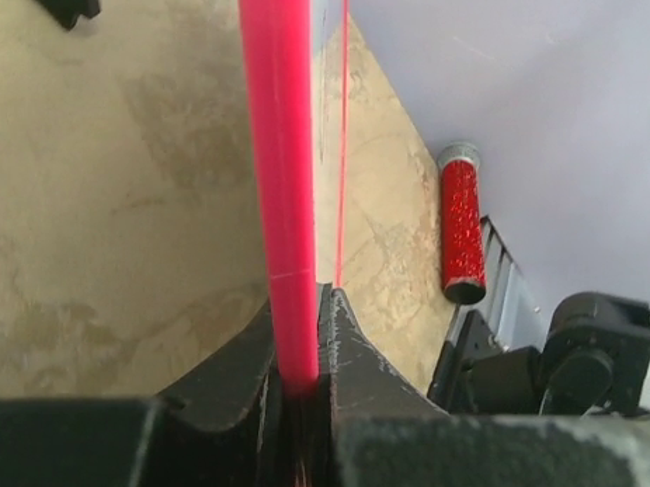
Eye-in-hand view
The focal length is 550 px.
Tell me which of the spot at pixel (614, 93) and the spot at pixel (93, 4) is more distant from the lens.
the spot at pixel (614, 93)
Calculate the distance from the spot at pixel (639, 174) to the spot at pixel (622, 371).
~0.33 m
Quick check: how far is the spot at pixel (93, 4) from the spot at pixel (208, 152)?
~0.10 m
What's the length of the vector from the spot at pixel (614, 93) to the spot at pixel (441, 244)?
~0.26 m
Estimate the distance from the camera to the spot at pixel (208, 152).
~0.33 m
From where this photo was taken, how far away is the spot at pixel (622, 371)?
~0.37 m
